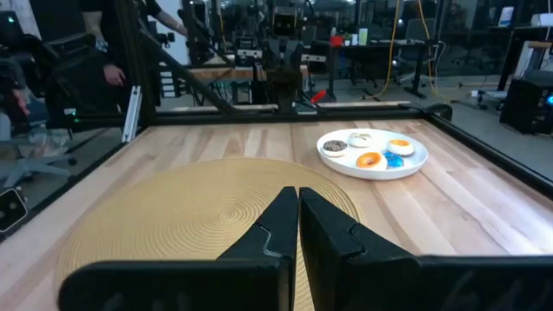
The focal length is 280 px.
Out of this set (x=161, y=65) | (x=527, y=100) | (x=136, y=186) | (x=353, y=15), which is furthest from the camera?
(x=353, y=15)

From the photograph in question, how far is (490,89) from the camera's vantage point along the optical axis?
14.200 feet

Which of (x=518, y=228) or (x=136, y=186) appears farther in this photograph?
(x=136, y=186)

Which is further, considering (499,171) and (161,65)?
(161,65)

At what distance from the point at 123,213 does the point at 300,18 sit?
1.543ft

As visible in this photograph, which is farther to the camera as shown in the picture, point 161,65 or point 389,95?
point 389,95

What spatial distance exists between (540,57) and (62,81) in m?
4.661

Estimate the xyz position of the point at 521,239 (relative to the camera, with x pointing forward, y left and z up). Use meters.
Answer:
(0.327, -0.283, -0.097)

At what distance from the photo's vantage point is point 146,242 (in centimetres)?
33.6

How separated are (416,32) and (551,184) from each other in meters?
4.896

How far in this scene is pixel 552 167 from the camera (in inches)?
90.03

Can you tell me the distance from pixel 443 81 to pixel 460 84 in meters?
0.269

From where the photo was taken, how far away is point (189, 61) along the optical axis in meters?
1.883

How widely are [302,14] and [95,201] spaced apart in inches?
19.75

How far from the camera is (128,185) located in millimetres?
464

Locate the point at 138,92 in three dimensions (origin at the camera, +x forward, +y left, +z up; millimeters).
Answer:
(701, 344, 157)

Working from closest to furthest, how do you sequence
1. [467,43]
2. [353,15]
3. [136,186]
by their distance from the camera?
1. [136,186]
2. [353,15]
3. [467,43]

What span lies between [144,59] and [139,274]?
757 millimetres

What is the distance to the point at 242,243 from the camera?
6.4cm

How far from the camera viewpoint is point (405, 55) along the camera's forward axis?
16.045 feet

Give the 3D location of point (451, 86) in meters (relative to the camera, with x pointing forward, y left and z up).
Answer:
(4.890, -3.041, 1.201)

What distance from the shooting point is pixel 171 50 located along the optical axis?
1883mm

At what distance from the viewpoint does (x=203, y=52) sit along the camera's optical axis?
6.296 feet
